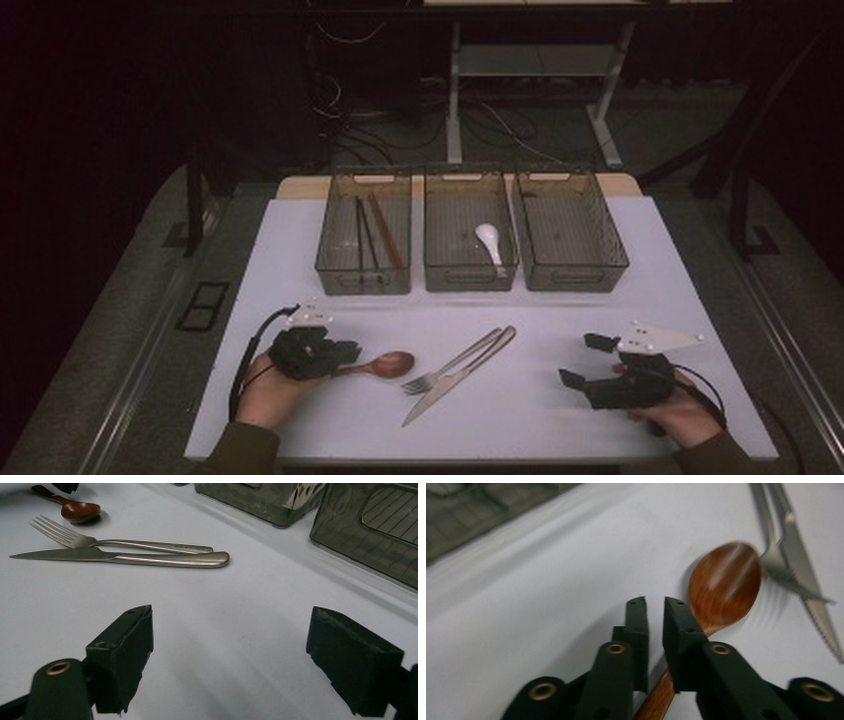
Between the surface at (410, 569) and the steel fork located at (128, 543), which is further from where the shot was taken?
the steel fork located at (128, 543)

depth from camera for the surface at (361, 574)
17.4 centimeters

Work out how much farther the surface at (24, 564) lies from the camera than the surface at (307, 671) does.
9.2 centimeters

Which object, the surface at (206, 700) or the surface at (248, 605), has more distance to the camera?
the surface at (248, 605)

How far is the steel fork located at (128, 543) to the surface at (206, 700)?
17.4 centimeters

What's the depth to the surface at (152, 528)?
24.2 centimeters

